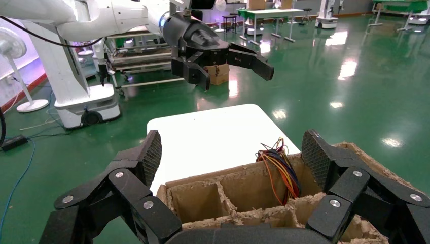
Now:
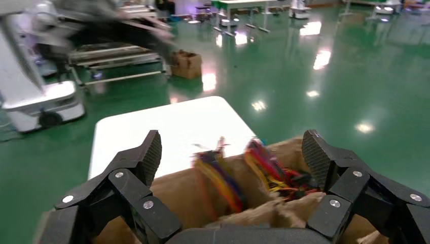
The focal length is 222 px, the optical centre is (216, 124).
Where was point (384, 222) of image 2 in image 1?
on the gripper
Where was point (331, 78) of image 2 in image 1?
[358, 89]
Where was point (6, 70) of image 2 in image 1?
[61, 73]
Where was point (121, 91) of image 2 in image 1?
[152, 94]
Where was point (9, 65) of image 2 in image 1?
[63, 69]
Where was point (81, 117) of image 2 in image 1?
[118, 117]
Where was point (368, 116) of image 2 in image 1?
[396, 129]
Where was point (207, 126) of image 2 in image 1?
[244, 130]
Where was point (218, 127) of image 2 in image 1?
[253, 131]
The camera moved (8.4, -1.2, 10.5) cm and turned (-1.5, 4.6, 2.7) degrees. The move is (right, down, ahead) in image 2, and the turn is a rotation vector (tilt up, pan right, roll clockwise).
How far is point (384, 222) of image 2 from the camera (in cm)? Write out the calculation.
Same point in image 1: it moves with the camera, so can't triangulate
Depth by eye ≈ 9.3 cm
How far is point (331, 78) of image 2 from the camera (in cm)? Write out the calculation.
Same point in image 1: (358, 89)
Lens distortion: small
Without the rotation = (358, 89) rotated by (1.5, -4.6, -2.7) degrees = (333, 79)
Parallax in x = 333 − 331 = 2 px, too small to triangulate
Depth by eye ≈ 279.2 cm
